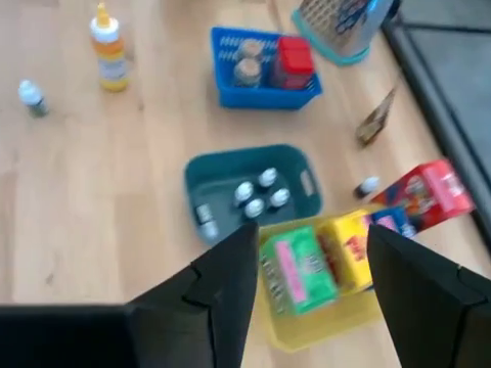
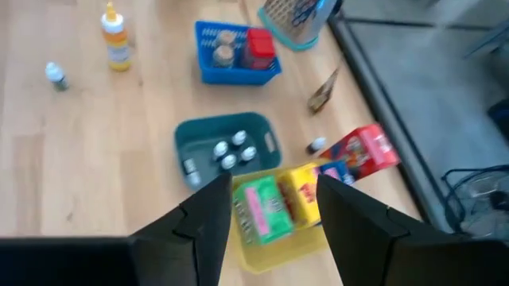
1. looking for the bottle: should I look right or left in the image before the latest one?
Left
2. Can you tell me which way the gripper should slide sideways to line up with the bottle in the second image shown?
Left
